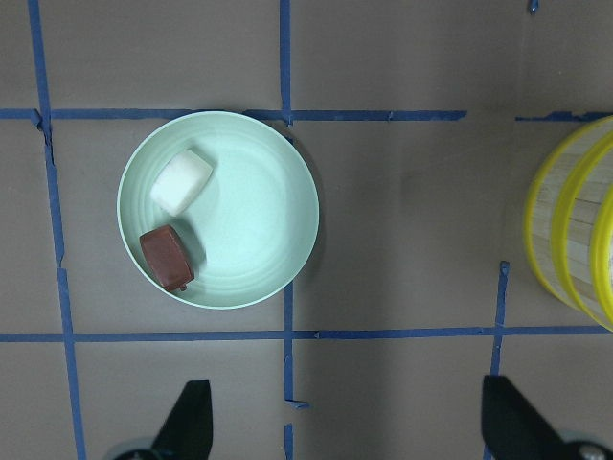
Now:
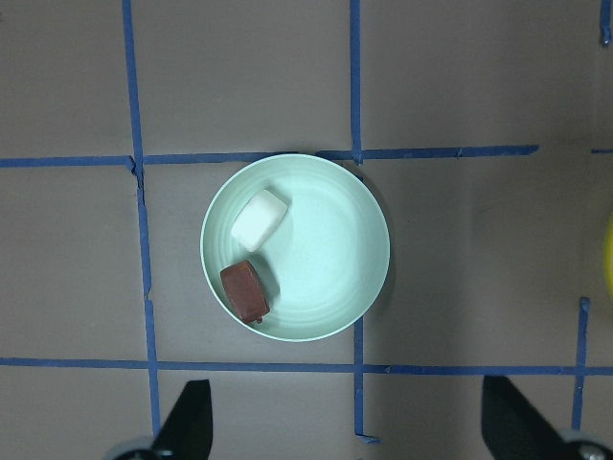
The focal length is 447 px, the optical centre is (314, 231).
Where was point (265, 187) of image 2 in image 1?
[188, 147]
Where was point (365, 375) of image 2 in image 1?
[294, 341]
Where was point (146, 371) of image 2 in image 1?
[61, 344]
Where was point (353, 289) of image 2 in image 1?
[283, 255]
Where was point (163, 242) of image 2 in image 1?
[76, 206]
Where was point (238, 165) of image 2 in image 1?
[157, 122]
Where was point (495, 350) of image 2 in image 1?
[421, 313]
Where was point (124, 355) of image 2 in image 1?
[35, 327]
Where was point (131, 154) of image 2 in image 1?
[37, 107]
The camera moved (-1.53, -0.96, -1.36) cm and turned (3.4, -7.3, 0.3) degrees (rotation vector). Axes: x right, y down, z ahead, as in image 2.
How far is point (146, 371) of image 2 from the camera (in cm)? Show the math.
Same point in image 1: (61, 344)
Lens distortion: small
Corrected for the turn = (61, 344) rotated by (-3.4, 7.3, -0.3) degrees = (129, 366)
Parallax in x = 129 - 146 = -17 px
Pixels from centre = 129 - 314 = -185 px
Depth = (focal length × move right - pixels from centre × move ahead) / parallax = (447 × (-1.53) - (-185) × (-1.36)) / (-17) = (-683.91 - 251.6) / (-17) = -935.51 / (-17) = 55.0 cm
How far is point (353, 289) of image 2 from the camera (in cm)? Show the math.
Same point in image 1: (283, 255)
Lens distortion: small
Corrected for the turn = (283, 255) rotated by (-3.4, 7.3, -0.3) degrees = (340, 282)
Parallax in x = 340 - 353 = -13 px
Pixels from centre = 340 - 314 = 26 px
Depth = (focal length × move right - pixels from centre × move ahead) / parallax = (447 × (-1.53) - 26 × (-1.36)) / (-13) = (-683.91 - (-35.36)) / (-13) = -648.55 / (-13) = 49.9 cm
